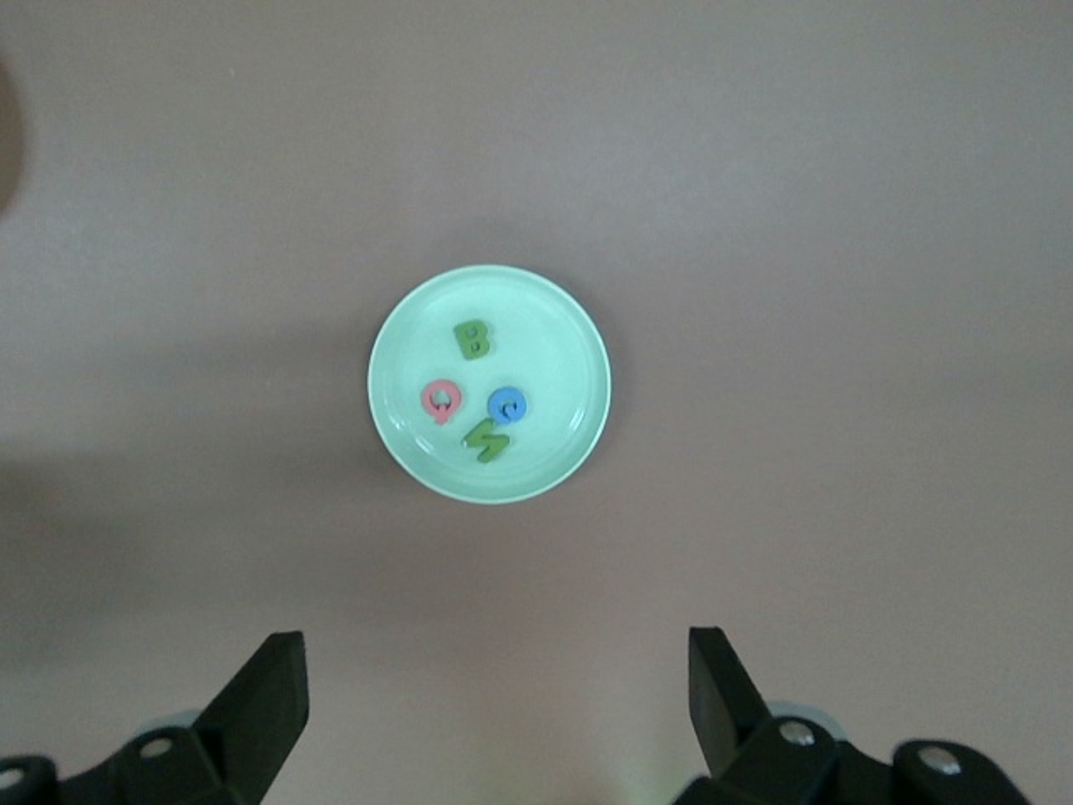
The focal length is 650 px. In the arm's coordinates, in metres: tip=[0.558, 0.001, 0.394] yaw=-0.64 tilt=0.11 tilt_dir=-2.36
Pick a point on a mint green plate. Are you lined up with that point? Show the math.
Mint green plate: pixel (527, 339)
Where the gripper would land: (530, 370)
Offset right in the image ≈ -0.003 m
Offset up in the image ≈ 0.025 m
Image right, in the arm's axes = (cos(yaw), sin(yaw)) = (cos(-0.64), sin(-0.64)) = (0.802, -0.597)
Image up, in the arm's axes = (-sin(yaw), cos(yaw)) = (0.597, 0.802)
Move = offset right × image right + offset up × image up = -0.003 × (0.802, -0.597) + 0.025 × (0.597, 0.802) = (0.013, 0.022) m
Goal = tip + move = (0.558, 0.001) + (0.013, 0.022) = (0.571, 0.023) m
Length of the move = √(0.013² + 0.022²) = 0.026 m
Lined up (within 0.02 m)? 0.026 ≥ 0.02, so no
